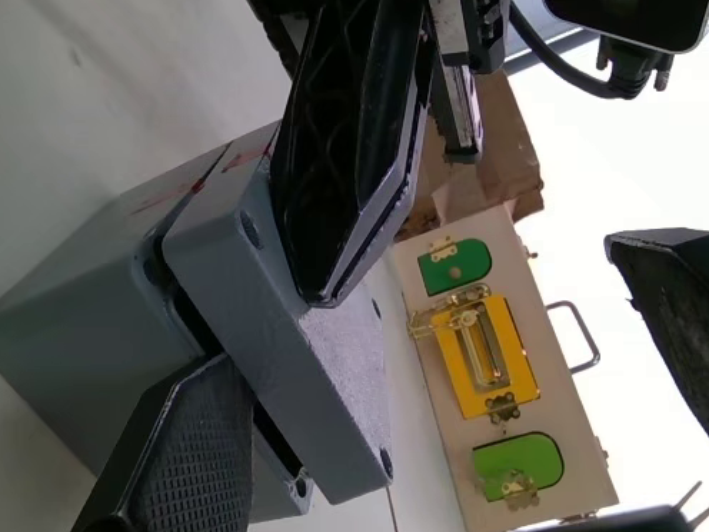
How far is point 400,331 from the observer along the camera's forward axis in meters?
0.503

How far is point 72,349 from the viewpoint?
0.103m

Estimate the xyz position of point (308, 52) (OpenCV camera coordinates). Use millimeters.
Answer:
(-9, -44, 116)

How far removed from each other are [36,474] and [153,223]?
0.053 meters

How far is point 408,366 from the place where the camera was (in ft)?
1.577

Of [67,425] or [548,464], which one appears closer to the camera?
[67,425]

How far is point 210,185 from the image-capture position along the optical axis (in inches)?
4.38

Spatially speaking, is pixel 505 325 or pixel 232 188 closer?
pixel 232 188

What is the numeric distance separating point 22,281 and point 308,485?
7.3 cm

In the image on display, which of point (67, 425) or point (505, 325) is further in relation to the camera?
point (505, 325)

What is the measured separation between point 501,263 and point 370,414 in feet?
1.542

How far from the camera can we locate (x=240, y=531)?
0.080m

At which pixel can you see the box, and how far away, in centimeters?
[83,338], 10.1 centimeters

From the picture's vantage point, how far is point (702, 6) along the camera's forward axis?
0.398ft

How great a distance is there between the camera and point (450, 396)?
1.745 feet

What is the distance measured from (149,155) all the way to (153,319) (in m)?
0.099

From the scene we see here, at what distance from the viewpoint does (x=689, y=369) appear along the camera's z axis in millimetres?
79

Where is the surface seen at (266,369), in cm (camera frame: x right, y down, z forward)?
(-1.6, 1.9, 9.9)
